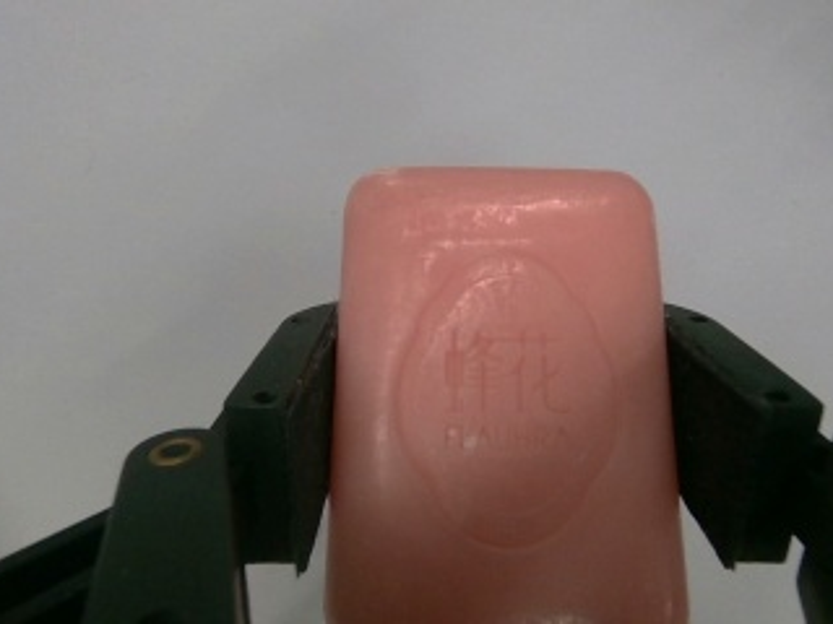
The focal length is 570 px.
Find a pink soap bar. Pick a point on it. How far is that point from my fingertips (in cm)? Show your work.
Where the fingertips would meet: pixel (480, 349), depth ≈ 11.4 cm
Pink soap bar: pixel (503, 523), depth ≈ 7.6 cm
Ahead = object depth - fingertip depth = 7.6 - 11.4 = -3.8 cm
Right of the fingertips ≈ 0.0 cm
Down from the fingertips ≈ 2.1 cm
Distance = √(ahead² + right² + down²) = √((-3.8)² + 0.0² + 2.1²) = 4.3 cm
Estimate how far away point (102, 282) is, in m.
0.168
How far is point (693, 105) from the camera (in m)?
0.191
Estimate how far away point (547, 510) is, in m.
0.077
